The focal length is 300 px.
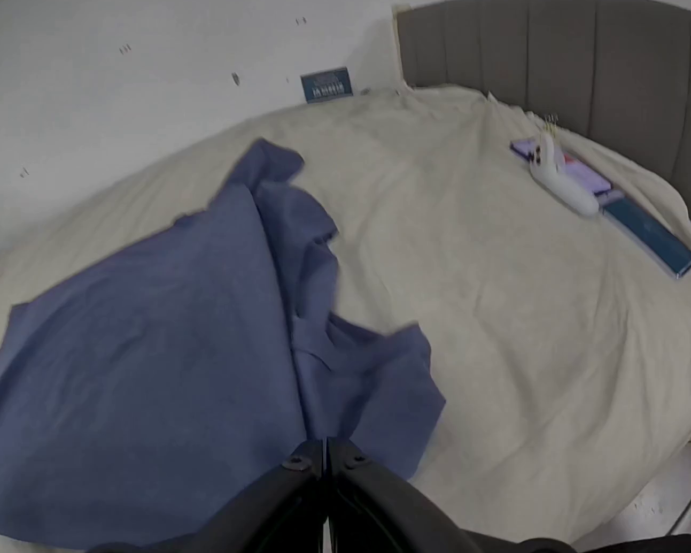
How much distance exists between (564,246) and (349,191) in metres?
0.255

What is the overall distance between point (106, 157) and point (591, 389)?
1.416 meters

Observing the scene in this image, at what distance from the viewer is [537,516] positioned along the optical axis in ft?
0.356

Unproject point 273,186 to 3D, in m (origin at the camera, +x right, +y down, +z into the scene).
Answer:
(-0.085, -0.109, 0.349)

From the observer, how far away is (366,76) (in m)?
1.025

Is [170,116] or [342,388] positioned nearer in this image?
[342,388]

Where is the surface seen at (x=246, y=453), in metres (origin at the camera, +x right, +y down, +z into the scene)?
(-0.062, 0.110, 0.162)

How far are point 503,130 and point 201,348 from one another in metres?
0.559

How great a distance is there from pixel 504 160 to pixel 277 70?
921 millimetres

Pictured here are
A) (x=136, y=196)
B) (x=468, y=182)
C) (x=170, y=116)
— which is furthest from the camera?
(x=170, y=116)

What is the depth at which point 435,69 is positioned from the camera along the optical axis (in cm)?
74.0

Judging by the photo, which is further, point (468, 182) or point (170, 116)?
point (170, 116)

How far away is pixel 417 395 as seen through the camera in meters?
0.168

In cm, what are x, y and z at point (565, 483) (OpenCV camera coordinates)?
(13.0, 11.3, 11.6)

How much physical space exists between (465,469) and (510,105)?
674 mm

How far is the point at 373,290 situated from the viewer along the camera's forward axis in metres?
0.248

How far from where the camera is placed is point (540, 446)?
13.7cm

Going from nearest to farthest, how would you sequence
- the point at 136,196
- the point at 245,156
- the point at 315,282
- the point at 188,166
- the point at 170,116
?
the point at 315,282 → the point at 245,156 → the point at 136,196 → the point at 188,166 → the point at 170,116

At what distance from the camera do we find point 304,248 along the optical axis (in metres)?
0.280

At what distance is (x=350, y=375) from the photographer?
19.1cm

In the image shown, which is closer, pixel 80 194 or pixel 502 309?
pixel 502 309

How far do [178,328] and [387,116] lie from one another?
0.588m

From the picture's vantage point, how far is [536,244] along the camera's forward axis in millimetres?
260
